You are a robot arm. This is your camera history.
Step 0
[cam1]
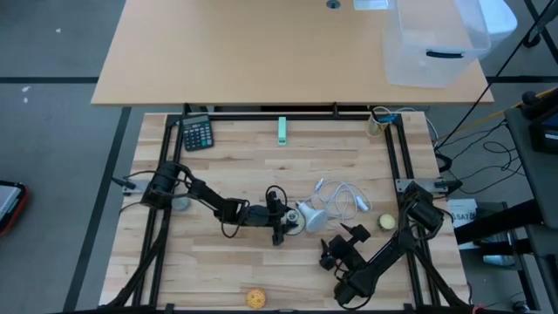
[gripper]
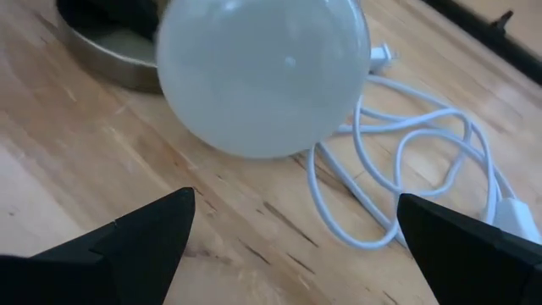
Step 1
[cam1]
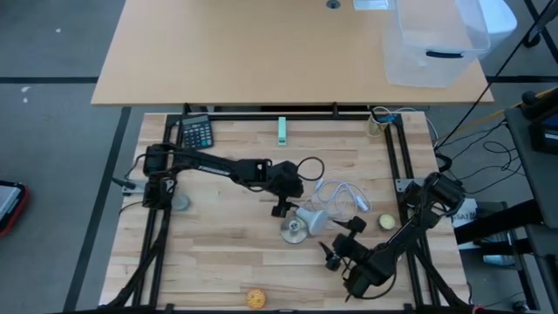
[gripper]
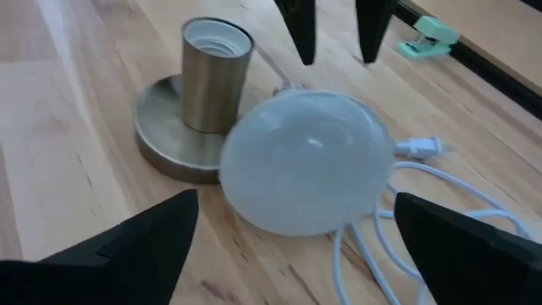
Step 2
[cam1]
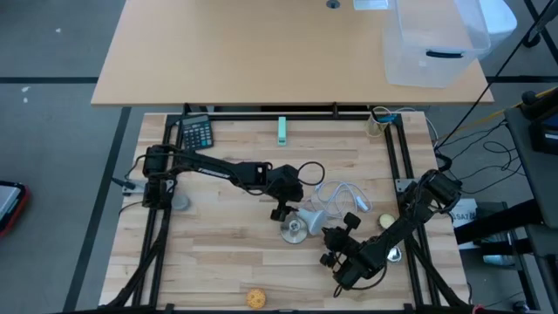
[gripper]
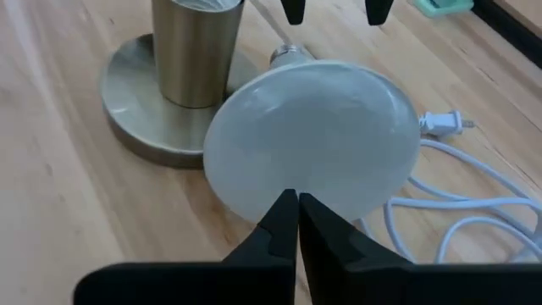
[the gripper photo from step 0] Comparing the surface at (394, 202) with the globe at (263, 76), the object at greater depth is the surface at (394, 202).
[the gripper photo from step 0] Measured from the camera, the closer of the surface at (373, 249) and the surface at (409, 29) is the surface at (373, 249).
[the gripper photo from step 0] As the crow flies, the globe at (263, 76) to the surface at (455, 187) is 18.8 cm.
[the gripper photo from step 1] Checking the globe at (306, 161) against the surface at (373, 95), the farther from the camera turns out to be the surface at (373, 95).
